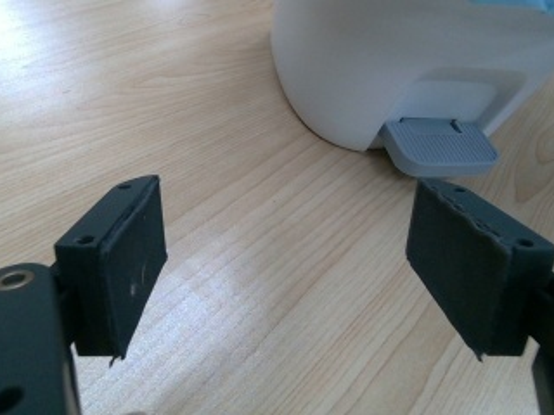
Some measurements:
<question>Check the photo: how much farther is pixel 425,163 than pixel 404,377, in meters?</question>
<answer>0.044m</answer>
<question>How far would I have to move to get from pixel 158,296 to pixel 464,109 in a straight line, in meters?</question>
<answer>0.213m</answer>
<question>Does pixel 314,97 appear deeper in the image than pixel 158,296? Return a boolean.</question>
<answer>true</answer>
<question>i need the depth for pixel 532,26
Give it in meters.</question>
<answer>0.180m</answer>
<question>Please tell me the depth of pixel 411,125 as seen from the camera. Give it in meters.</question>
<answer>0.237m</answer>
<question>Along the viewing direction, how far away is pixel 464,109, in meters?</question>
<answer>0.241m</answer>
